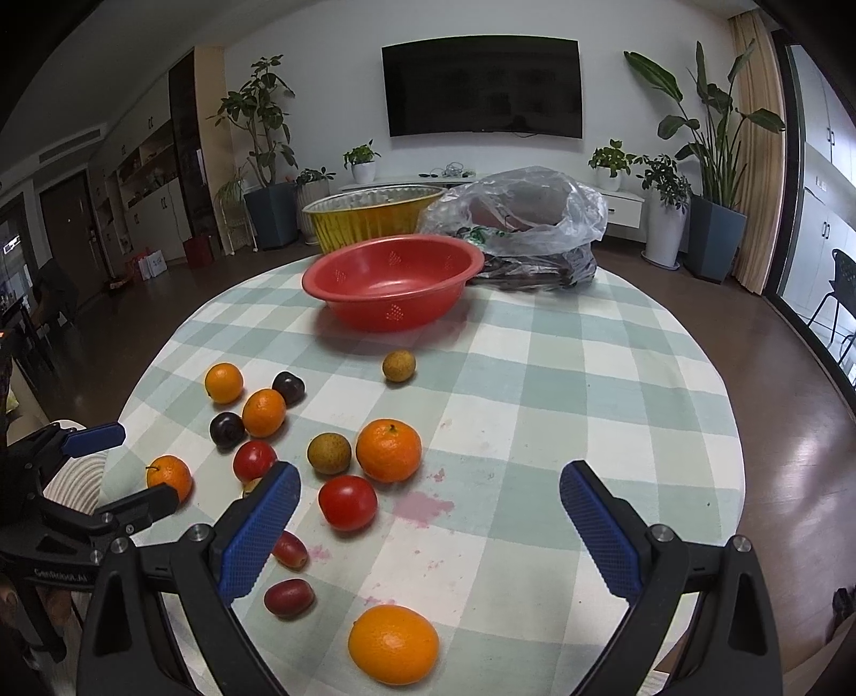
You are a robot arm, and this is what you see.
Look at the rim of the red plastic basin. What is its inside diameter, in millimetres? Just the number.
180
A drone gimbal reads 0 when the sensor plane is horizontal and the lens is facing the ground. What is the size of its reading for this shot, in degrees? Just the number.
56
